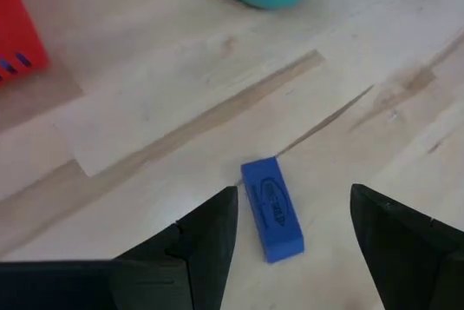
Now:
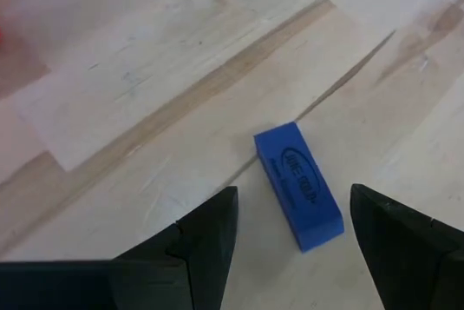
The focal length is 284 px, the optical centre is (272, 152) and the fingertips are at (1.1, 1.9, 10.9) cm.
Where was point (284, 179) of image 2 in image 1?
[261, 203]
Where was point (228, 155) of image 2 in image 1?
[217, 178]
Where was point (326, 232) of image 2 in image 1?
[289, 249]
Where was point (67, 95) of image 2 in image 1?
[95, 115]
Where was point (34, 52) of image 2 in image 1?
[73, 77]
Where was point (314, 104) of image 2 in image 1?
[294, 143]
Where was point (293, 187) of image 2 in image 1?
[267, 211]
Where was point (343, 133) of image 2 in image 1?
[316, 170]
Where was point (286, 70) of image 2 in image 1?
[275, 112]
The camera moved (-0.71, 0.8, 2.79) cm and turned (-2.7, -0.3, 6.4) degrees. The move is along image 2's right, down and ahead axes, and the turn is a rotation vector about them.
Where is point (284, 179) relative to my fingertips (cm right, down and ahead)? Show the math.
In image 1: (261, 203)
Lens distortion: small
Corrected for the turn = (261, 203) rotated by (2.7, 0.3, -6.4) degrees = (268, 190)
Disparity in x = 268 - 284 = -16 px
Pixels from centre = 268 - 272 = -4 px
Depth = (focal length * move right - pixels from centre * move ahead) / disparity = (284 * (-0.71) - (-4) * 2.79) / (-16) = (-201.64 - (-11.16)) / (-16) = -190.48 / (-16) = 11.9 cm
Right of the camera = (x - centre x) * depth / focal length = (284 - 272) * 11.9 / 284 = 0.5 cm
Down from the camera = (y - centre y) * depth / focal length = (179 - 152) * 11.9 / 284 = 1.1 cm
Offset = (right, down, depth) - fingertips = (0.5, 1.1, 11.9) - (1.1, 1.9, 10.9) = (-0.6, -0.8, 1.0) cm
Is that point where the fingertips would close? maybe
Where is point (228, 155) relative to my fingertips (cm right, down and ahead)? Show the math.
In image 1: (217, 178)
Lens distortion: small
Corrected for the turn = (217, 178) rotated by (2.7, 0.3, -6.4) degrees = (221, 170)
Disparity in y = 170 - 155 = 15 px
Pixels from centre = 170 - 152 = 18 px
Depth = (focal length * move down - pixels from centre * move ahead) / disparity = (284 * 0.8 - 18 * 2.79) / 15 = (227.2 - 50.22) / 15 = 176.98 / 15 = 11.8 cm
Right of the camera = (x - centre x) * depth / focal length = (228 - 272) * 11.8 / 284 = -1.8 cm
Down from the camera = (y - centre y) * depth / focal length = (155 - 152) * 11.8 / 284 = 0.1 cm
Offset = (right, down, depth) - fingertips = (-1.8, 0.1, 11.8) - (1.1, 1.9, 10.9) = (-2.9, -1.8, 0.9) cm
Is that point where the fingertips would close? maybe
